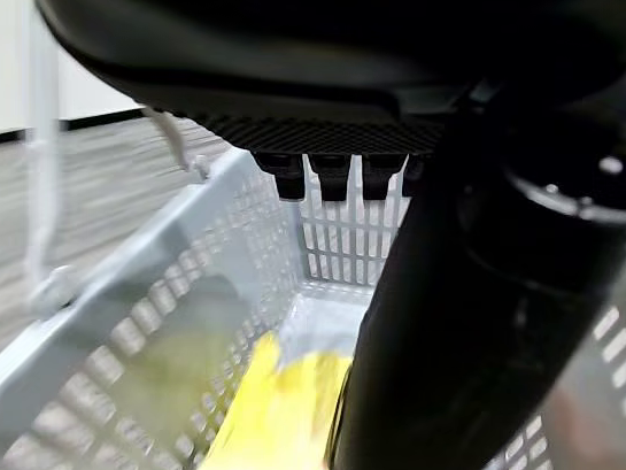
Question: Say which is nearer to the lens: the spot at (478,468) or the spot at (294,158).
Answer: spot at (478,468)

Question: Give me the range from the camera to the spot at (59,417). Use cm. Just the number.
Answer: 15.4

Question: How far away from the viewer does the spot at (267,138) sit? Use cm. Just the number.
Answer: 7.6

